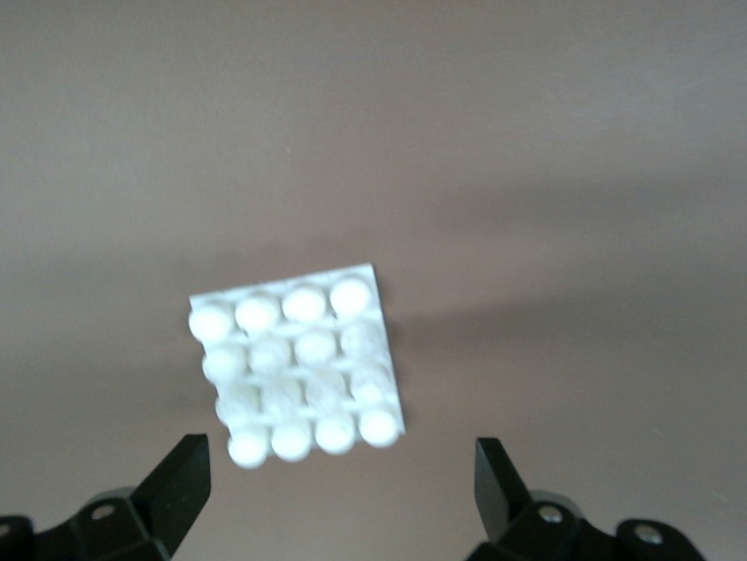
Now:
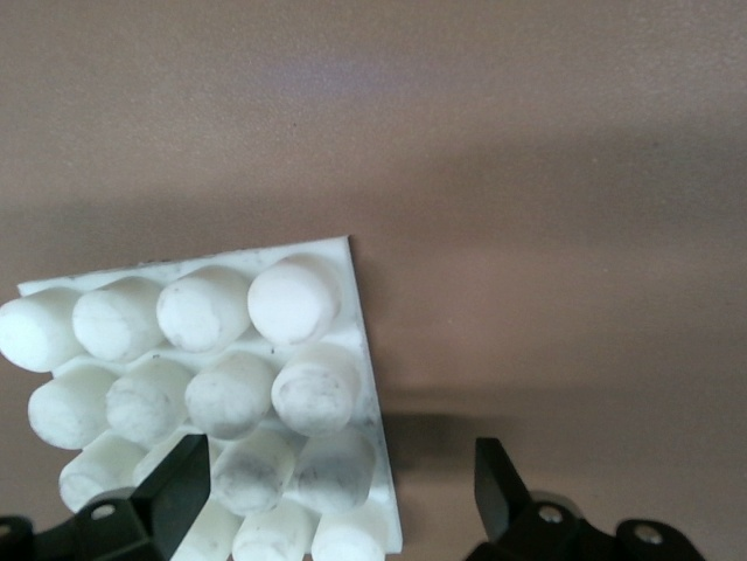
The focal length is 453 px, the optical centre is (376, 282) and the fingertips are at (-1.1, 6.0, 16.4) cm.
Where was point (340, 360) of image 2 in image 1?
[372, 325]
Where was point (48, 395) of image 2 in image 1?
[218, 355]
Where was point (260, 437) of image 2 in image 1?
[333, 368]
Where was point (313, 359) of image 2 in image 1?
[361, 324]
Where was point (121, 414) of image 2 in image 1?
[262, 361]
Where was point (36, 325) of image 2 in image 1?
[217, 317]
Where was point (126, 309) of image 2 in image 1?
[266, 306]
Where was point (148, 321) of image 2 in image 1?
[275, 313]
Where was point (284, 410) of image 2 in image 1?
[348, 350]
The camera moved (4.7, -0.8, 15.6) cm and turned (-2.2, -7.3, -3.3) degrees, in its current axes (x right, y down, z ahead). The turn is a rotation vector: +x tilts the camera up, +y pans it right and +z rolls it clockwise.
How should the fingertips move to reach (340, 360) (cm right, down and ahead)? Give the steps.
Match in image 1: (372, 325)
Lens distortion: small
Without the rotation = (372, 325) rotated by (2.2, 7.3, 3.3) degrees = (428, 309)
Shift in x = 428 - 340 = 88 px
Pixels from centre = 428 - 376 = 52 px
Depth = (focal length * move right - pixels from centre * move ahead) / shift = (453 * 4.7 - 52 * 15.6) / 88 = (2129.1 - 811.2) / 88 = 1317.9 / 88 = 15.0 cm
Right of the camera = (x - centre x) * depth / focal length = (340 - 376) * 15.0 / 453 = -1.2 cm
Down from the camera = (y - centre y) * depth / focal length = (360 - 282) * 15.0 / 453 = 2.6 cm
Offset = (right, down, depth) - fingertips = (-1.2, 2.6, 15.0) - (-1.1, 6.0, 16.4) = (-0.1, -3.4, -1.4) cm
Would closing now pinch that exact spot? no
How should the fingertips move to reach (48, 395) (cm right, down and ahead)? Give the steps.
Match in image 1: (218, 355)
Lens distortion: small
Without the rotation = (218, 355) rotated by (2.2, 7.3, 3.3) degrees = (278, 328)
Shift in x = 278 - 48 = 230 px
Pixels from centre = 278 - 376 = -98 px
Depth = (focal length * move right - pixels from centre * move ahead) / shift = (453 * 4.7 - (-98) * 15.6) / 230 = (2129.1 - (-1528.8)) / 230 = 3657.9 / 230 = 15.9 cm
Right of the camera ≈ -11.7 cm
Down from the camera ≈ 4.0 cm
Offset = (right, down, depth) - fingertips = (-11.7, 4.0, 15.9) - (-1.1, 6.0, 16.4) = (-10.6, -2.0, -0.5) cm
Would closing now pinch that exact spot? no
